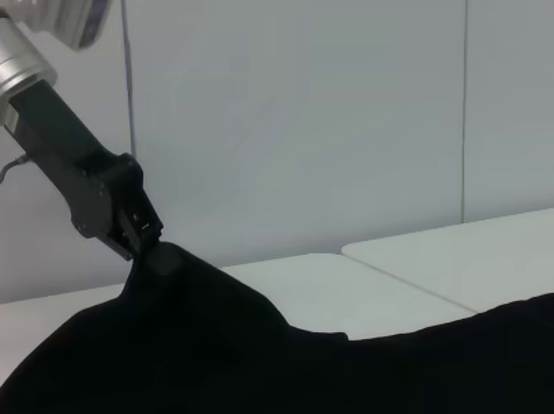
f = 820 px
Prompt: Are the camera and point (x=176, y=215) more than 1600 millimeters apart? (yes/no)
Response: no

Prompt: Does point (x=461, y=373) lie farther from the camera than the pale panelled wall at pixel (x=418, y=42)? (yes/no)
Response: no

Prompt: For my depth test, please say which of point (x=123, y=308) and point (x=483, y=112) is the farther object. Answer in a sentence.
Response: Point (x=483, y=112) is farther.

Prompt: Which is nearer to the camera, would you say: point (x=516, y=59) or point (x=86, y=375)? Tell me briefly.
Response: Point (x=86, y=375).

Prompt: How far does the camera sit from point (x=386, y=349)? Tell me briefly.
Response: Roughly 594 millimeters from the viewpoint.

